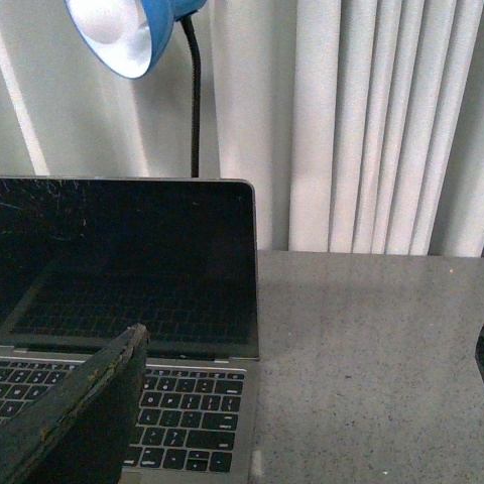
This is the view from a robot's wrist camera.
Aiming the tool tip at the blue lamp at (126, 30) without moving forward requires six inches to the left and two inches up.
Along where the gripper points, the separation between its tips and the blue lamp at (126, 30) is thirteen inches.
